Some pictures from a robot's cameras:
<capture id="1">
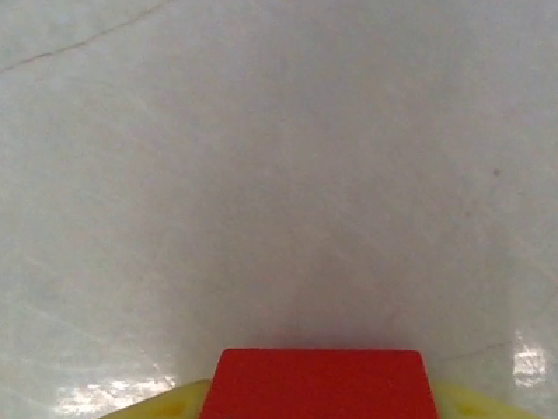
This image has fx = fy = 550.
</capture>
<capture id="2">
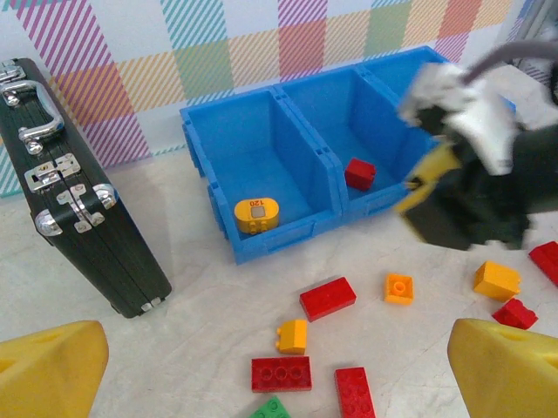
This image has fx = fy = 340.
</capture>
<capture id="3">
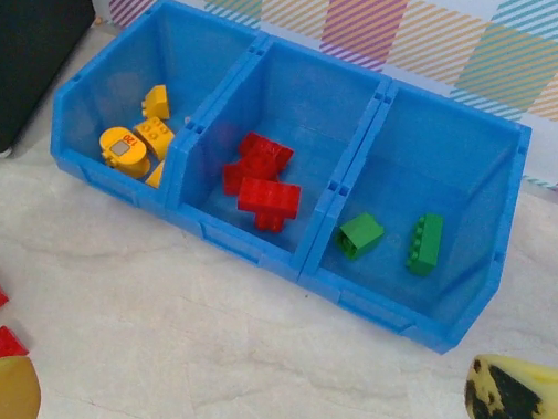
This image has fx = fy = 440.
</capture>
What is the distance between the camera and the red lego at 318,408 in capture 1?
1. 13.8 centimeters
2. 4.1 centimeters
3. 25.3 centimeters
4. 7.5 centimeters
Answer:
4
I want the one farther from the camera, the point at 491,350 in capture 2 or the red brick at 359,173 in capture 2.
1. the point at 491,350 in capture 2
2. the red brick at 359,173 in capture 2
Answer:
2
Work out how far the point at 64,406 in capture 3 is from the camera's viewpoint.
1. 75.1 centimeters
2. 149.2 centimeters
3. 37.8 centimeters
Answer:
3
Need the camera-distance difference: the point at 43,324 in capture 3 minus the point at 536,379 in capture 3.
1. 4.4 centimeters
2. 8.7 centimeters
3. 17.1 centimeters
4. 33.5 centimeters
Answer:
4
